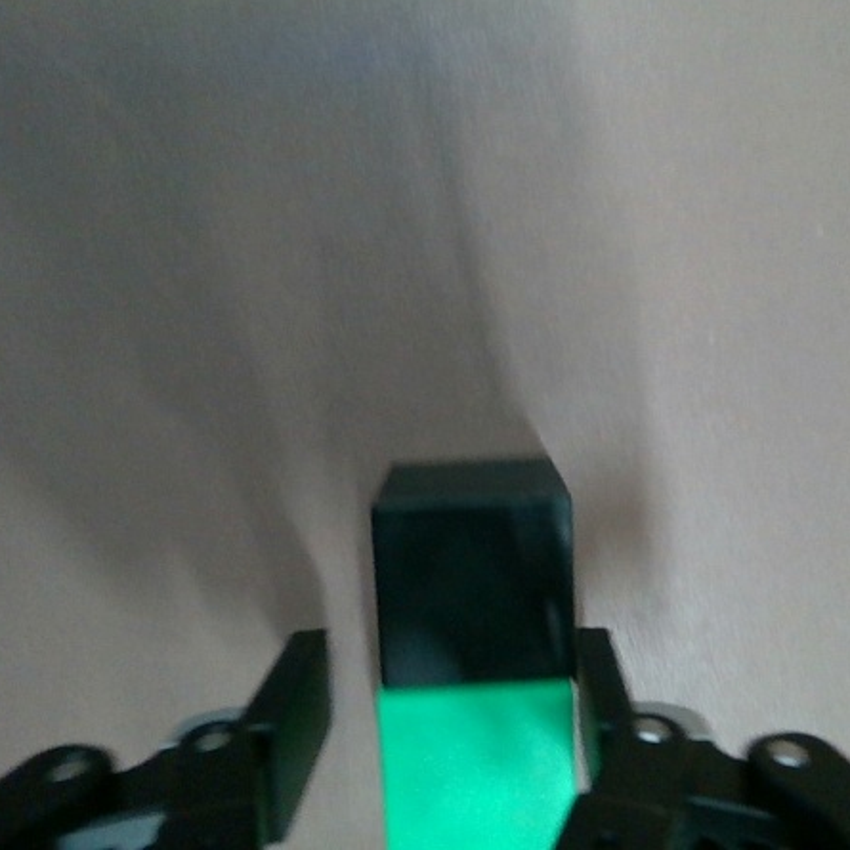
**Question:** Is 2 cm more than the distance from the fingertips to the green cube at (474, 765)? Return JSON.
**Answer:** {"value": false}

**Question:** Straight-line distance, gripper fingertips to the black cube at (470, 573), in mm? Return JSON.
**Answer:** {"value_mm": 49}

